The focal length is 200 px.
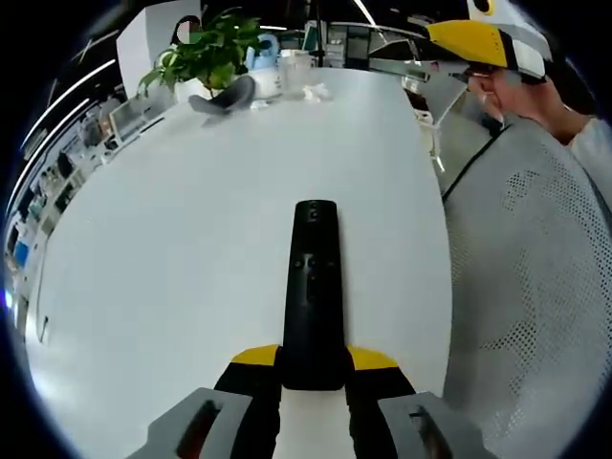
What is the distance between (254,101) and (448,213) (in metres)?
0.472

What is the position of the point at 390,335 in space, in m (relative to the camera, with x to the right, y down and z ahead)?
(0.052, 0.063, 0.127)

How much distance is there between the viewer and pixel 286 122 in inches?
12.45

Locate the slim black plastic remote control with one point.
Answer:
(313, 287)

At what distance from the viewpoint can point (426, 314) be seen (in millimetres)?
133

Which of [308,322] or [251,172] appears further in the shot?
[251,172]

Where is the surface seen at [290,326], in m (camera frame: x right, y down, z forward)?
(-0.015, 0.047, 0.111)

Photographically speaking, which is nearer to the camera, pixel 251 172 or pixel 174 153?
pixel 251 172

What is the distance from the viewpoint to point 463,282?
0.510 ft

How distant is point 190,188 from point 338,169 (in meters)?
0.193

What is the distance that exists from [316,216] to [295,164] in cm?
11.9

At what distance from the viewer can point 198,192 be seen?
8.48 inches

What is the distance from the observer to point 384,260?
0.160 meters

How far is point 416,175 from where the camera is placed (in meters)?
0.227

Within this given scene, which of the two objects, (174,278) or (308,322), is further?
(174,278)

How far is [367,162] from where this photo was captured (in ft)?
0.785

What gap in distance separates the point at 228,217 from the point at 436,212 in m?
0.221

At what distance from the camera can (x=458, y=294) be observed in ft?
0.505
